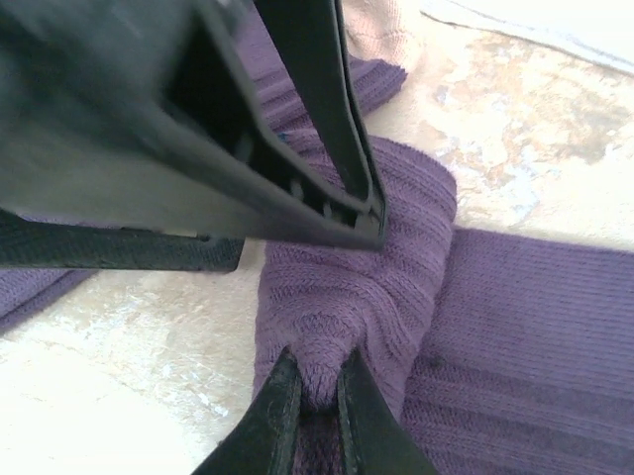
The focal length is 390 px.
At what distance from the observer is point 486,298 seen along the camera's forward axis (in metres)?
0.128

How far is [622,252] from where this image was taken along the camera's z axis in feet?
0.445

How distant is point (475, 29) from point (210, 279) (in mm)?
167

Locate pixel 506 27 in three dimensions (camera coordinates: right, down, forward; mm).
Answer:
(89, -97, 180)

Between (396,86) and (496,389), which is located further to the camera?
(396,86)

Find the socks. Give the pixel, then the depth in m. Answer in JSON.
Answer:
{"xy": [347, 297], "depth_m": 0.092}

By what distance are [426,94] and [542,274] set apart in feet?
0.288

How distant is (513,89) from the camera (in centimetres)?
17.0

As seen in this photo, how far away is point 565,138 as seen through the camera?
0.160m

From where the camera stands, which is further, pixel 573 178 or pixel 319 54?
pixel 573 178

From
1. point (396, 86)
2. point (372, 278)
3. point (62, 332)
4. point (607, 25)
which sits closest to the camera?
point (372, 278)

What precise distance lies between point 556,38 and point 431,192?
12.3 centimetres

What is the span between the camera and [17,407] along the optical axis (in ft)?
0.391

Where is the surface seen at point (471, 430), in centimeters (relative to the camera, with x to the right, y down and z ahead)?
(4.6, 5.8, 11.4)

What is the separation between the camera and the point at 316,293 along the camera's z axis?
92mm

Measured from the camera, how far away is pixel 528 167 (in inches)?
6.09

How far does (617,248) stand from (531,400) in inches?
2.68

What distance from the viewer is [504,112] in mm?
165
